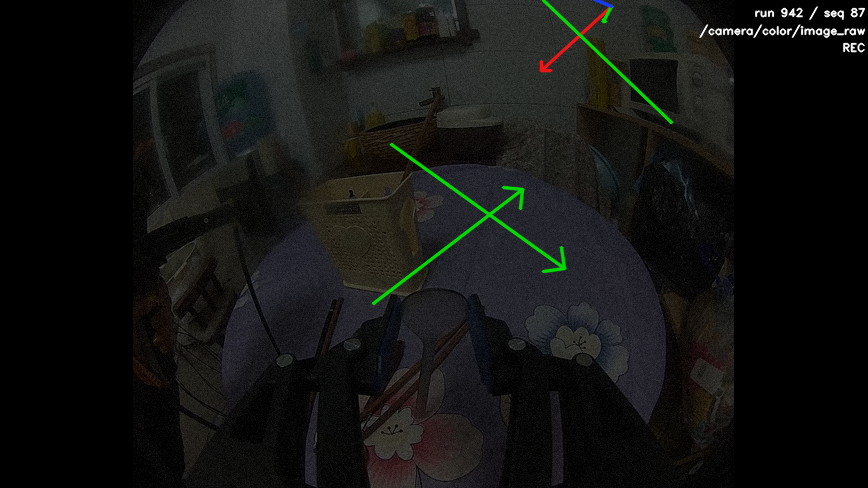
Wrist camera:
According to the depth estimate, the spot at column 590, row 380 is 50 mm from the camera.
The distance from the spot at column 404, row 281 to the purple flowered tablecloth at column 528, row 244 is 206 mm.
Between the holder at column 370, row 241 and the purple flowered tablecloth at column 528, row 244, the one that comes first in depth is the holder.
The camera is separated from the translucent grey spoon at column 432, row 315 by 122 mm.
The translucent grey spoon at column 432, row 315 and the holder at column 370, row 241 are 165 mm apart.
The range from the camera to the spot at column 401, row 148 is 837 mm.
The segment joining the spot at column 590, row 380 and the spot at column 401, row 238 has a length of 229 mm.
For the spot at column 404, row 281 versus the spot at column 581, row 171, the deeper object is the spot at column 581, row 171.
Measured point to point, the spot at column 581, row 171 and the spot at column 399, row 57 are 1040 mm apart.
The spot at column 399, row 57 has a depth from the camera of 926 mm.
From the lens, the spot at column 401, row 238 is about 258 mm away.
